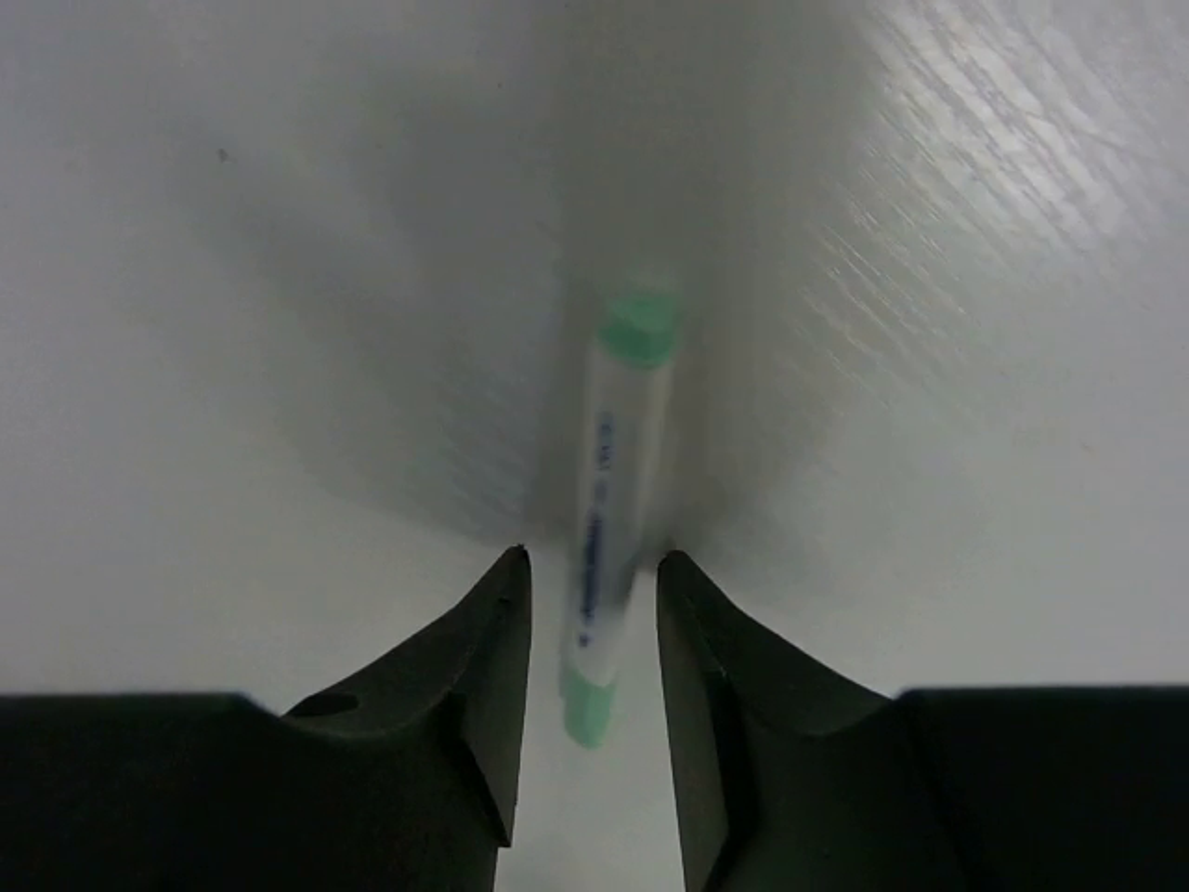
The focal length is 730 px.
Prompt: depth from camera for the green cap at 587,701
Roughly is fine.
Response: 18 centimetres

